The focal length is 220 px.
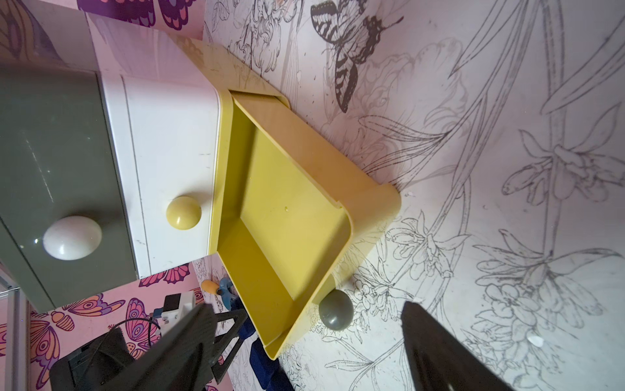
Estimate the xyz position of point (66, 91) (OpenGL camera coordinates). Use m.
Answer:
(-0.134, 0.052, -0.121)

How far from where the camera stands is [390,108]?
0.152m

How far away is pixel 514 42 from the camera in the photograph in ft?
0.338

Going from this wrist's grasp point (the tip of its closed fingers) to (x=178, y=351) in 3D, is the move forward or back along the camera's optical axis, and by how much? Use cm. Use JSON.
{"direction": "back", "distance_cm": 2.2}

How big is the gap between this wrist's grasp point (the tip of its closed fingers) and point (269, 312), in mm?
178

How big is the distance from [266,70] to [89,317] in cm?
81.0

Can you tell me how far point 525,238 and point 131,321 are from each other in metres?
0.887

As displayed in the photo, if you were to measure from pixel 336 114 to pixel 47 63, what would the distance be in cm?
18.1

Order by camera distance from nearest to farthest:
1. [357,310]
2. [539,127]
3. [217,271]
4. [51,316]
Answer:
[539,127] < [357,310] < [217,271] < [51,316]

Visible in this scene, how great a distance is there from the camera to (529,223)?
0.109 meters

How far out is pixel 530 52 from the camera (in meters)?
0.100

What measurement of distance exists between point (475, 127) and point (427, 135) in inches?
0.95

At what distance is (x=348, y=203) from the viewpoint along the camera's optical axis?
0.122m

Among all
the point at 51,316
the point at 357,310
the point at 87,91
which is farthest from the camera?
the point at 51,316

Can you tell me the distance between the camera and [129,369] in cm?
6.3

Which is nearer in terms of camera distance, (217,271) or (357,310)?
(357,310)

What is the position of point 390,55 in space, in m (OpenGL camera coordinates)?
(0.056, 0.084, -0.146)

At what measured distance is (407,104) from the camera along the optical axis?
143 mm

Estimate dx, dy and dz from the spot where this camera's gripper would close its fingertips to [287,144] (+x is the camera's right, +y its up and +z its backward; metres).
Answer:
(-0.014, 0.081, -0.055)

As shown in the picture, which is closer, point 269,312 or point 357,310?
point 357,310

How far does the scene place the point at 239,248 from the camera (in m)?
0.295

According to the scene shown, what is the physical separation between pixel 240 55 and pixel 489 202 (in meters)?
0.306

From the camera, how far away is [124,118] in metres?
0.142

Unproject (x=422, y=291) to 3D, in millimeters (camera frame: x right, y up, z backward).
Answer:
(82, -65, -155)

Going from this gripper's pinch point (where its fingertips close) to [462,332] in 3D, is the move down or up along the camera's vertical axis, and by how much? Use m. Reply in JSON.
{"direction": "down", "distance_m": 0.033}

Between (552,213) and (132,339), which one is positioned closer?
(552,213)

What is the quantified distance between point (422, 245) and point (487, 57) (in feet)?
0.347
